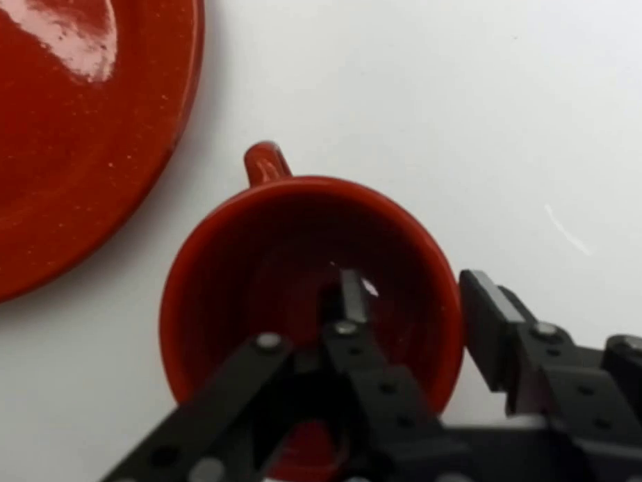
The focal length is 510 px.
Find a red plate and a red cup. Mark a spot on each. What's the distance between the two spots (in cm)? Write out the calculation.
Red plate: at (21, 154), depth ≈ 25.4 cm
Red cup: at (252, 301), depth ≈ 21.2 cm
Difference across the image ≈ 13.9 cm
Depth difference = 25.4 - 21.2 = 4.2 cm
Straight-line distance = sqrt(difference across the image^2 + depth difference^2) = sqrt(13.9^2 + 4.2^2) = 14.5 cm
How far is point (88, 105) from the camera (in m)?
0.251
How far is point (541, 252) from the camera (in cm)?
21.8
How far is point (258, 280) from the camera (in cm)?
21.0
